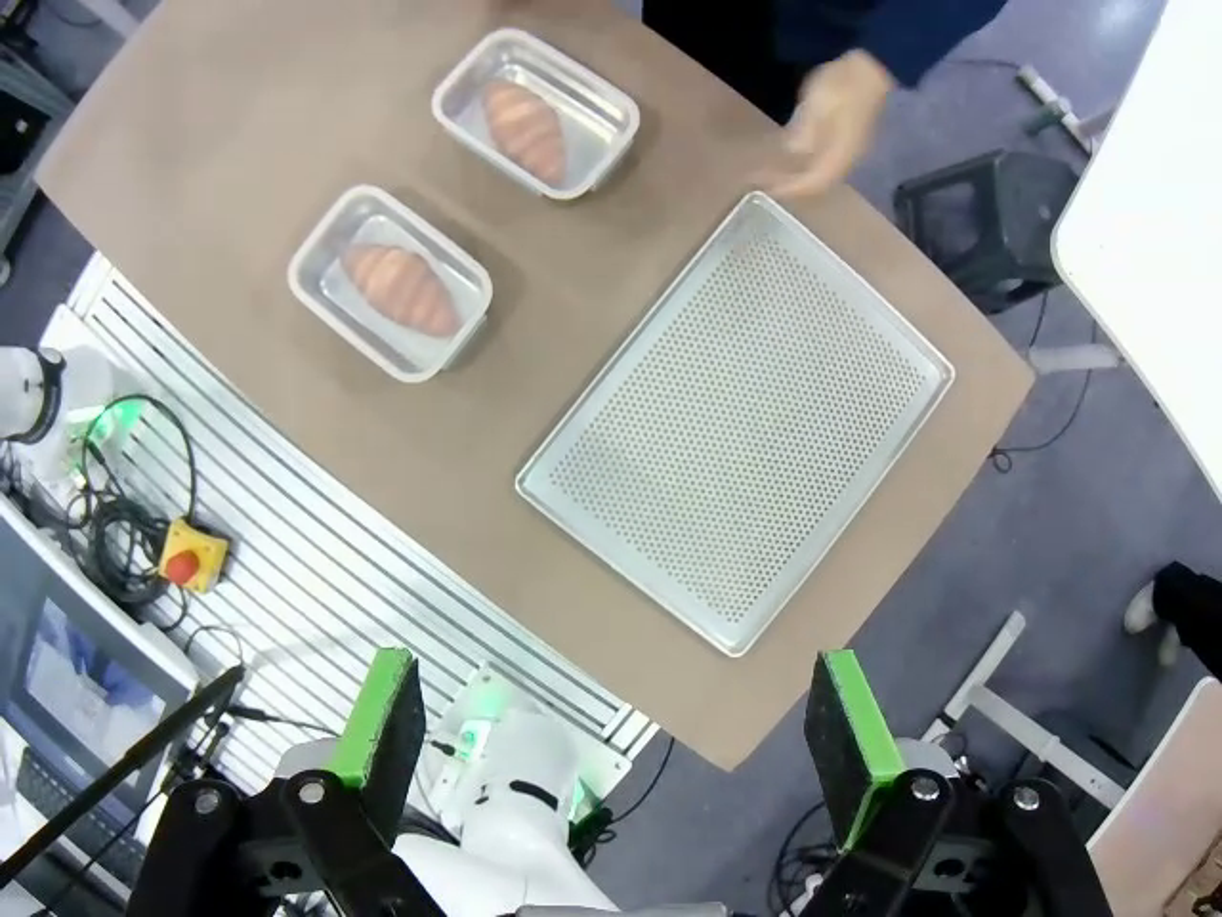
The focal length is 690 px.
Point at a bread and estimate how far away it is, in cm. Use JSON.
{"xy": [396, 281], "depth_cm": 64.1}
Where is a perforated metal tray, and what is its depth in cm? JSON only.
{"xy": [739, 428], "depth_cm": 71.0}
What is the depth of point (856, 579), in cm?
73.3
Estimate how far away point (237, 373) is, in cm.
67.8
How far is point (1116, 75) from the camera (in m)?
1.564
